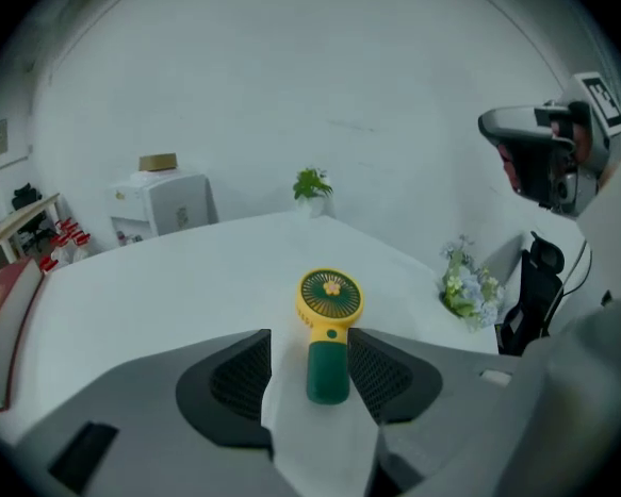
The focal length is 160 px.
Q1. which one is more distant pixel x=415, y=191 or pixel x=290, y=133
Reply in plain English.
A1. Pixel x=415, y=191 lies farther out.

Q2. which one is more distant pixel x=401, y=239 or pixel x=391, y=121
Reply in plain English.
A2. Pixel x=401, y=239 lies farther out.

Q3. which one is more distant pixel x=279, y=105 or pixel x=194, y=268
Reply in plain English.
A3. Pixel x=279, y=105 lies farther out.

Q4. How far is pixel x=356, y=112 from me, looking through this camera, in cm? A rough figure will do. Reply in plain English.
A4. It's roughly 44 centimetres from the lens.

